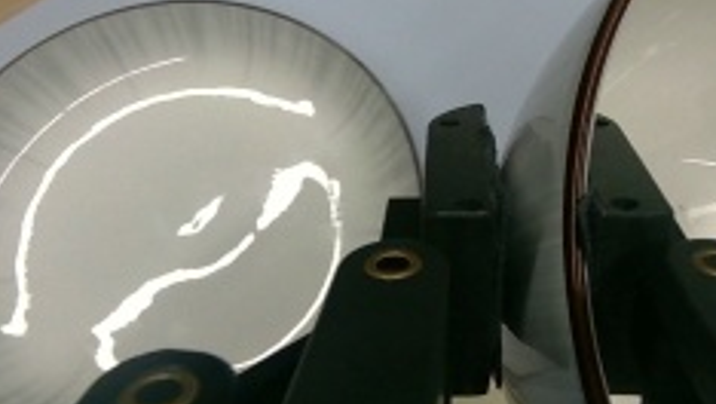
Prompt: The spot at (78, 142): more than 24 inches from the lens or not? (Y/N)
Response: N.

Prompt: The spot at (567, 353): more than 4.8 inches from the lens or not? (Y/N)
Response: N.

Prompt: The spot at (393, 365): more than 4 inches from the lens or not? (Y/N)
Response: N.

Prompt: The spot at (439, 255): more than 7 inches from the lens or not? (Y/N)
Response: N.

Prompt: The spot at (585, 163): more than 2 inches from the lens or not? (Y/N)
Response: Y.

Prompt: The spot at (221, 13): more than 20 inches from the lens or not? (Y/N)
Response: N.

